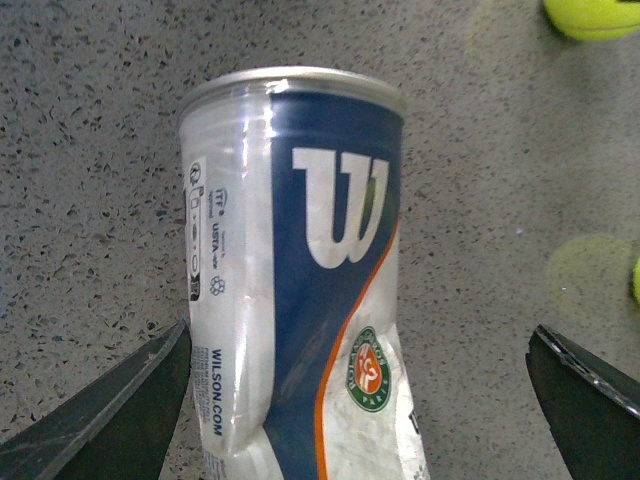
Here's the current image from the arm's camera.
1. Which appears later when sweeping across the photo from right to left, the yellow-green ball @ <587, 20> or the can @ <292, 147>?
The can
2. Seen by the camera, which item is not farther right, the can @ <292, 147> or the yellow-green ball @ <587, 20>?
The can
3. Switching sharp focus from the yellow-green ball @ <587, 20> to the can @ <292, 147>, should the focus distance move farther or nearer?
Nearer
